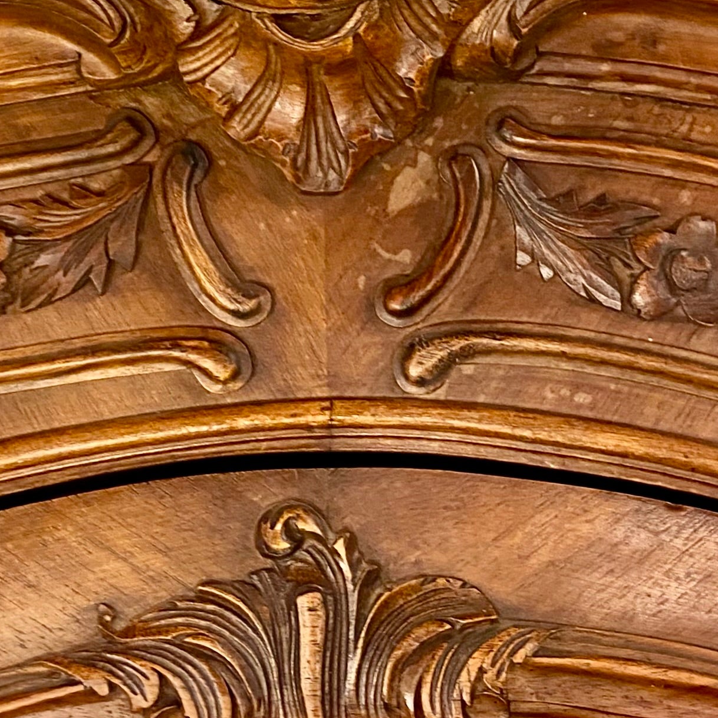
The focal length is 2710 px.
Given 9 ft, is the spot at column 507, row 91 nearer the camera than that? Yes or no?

yes

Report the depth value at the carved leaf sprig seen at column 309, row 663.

around 4.4 ft

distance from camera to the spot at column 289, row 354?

around 4.6 ft

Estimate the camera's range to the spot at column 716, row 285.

around 4.6 ft

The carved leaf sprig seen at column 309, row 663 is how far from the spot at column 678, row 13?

around 1.3 ft

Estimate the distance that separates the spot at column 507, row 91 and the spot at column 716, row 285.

around 0.5 ft

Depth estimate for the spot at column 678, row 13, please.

around 4.6 ft

